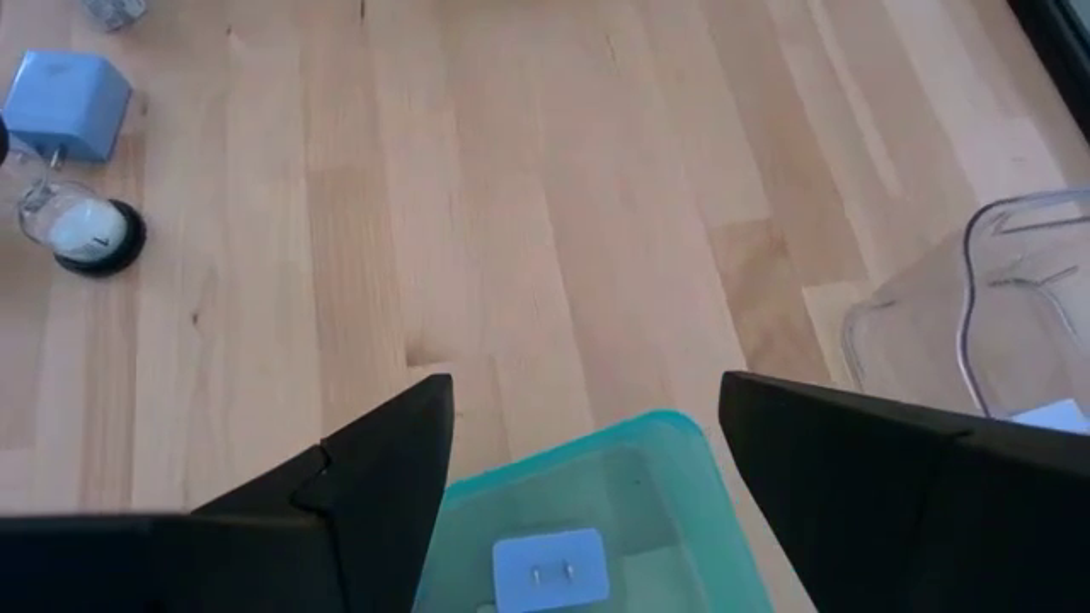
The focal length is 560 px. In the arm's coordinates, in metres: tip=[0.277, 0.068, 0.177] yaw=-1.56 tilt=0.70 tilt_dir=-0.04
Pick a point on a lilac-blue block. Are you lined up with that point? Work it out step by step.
Lilac-blue block: pixel (70, 92)
Going straight down, the gripper lands at: (549, 462)
Gap right in the picture ≈ -0.275 m
Gap up in the picture ≈ 0.199 m
Picture right, in the arm's axes = (cos(yaw), sin(yaw)) = (cos(-1.56), sin(-1.56)) = (0.011, -1.000)
Picture up, in the arm's axes = (-sin(yaw), cos(yaw)) = (1.000, 0.011)
Move = gap right × picture right + gap up × picture up = -0.275 × (0.011, -1.000) + 0.199 × (1.000, 0.011) = (0.196, 0.277) m
Target = tip + move = (0.277, 0.068) + (0.196, 0.277) = (0.473, 0.345) m
Length of the move = √(0.196² + 0.277²) = 0.339 m
Lined up (within 0.02 m)? 0.339 ≥ 0.02, so no
